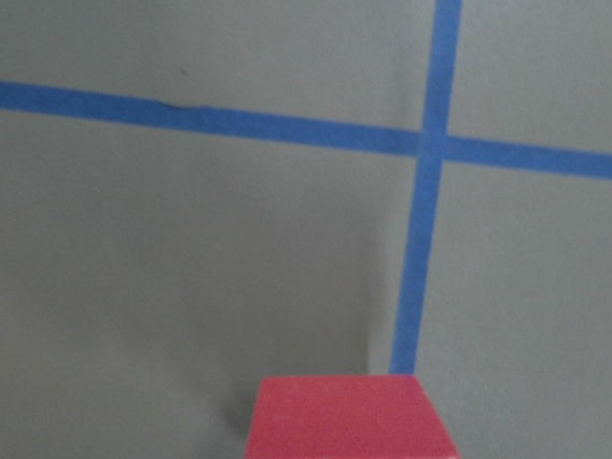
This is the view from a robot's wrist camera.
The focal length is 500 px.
camera to the blue tape crossing at pixel <431, 142> distance pls
about 191 millimeters
Tell me the distance between the spot at pixel <367, 136> and the blue tape crossing at pixel <431, 142>.
about 25 millimeters
Camera-to-spot at pixel <110, 108> range?
about 184 millimeters
camera to the spot at pixel <313, 366> distance pls
about 196 millimeters
camera to the spot at pixel <552, 363> distance pls
about 200 millimeters
If I drew a straight line from the spot at pixel <552, 363> to the spot at pixel <313, 366>, how long would it be?
about 96 millimeters
i need the depth for the spot at pixel <367, 136>
about 189 millimeters
